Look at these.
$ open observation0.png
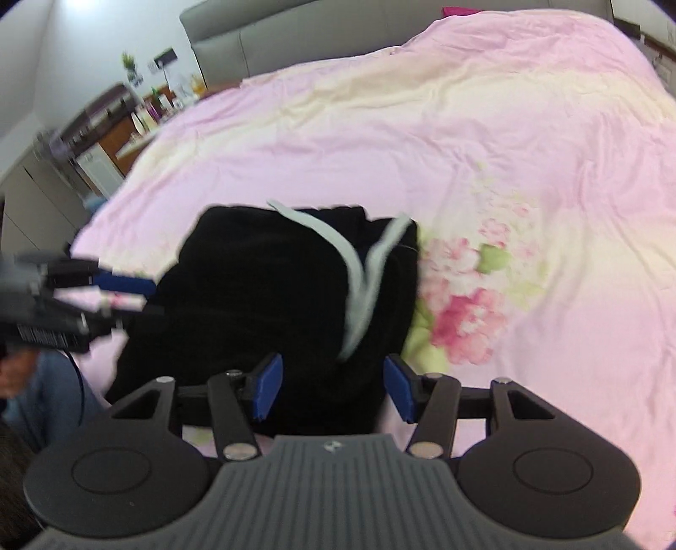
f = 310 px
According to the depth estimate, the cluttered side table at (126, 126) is 1.522 m from the camera.
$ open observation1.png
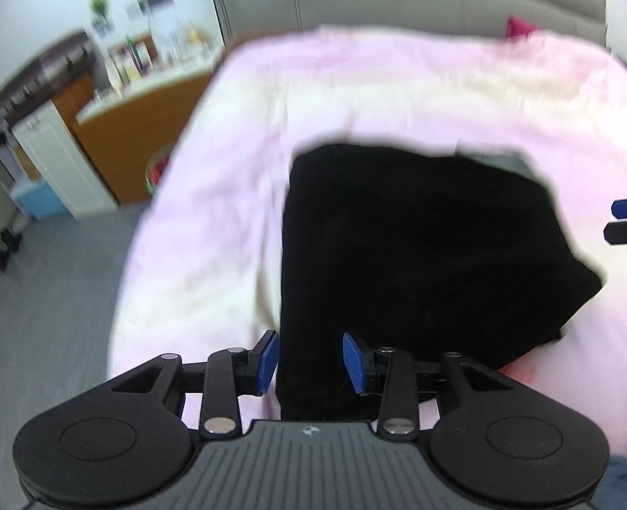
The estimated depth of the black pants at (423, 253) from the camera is 0.261 m.
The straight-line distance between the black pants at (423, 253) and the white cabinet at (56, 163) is 1.668 m.
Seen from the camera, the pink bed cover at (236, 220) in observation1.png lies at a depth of 0.369 m.
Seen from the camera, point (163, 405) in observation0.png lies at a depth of 0.070 m.
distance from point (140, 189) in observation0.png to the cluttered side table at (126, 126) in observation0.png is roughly 1.328 m
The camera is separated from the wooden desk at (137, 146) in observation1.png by 1.066 m.
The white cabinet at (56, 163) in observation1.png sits 1.056 m from the camera.
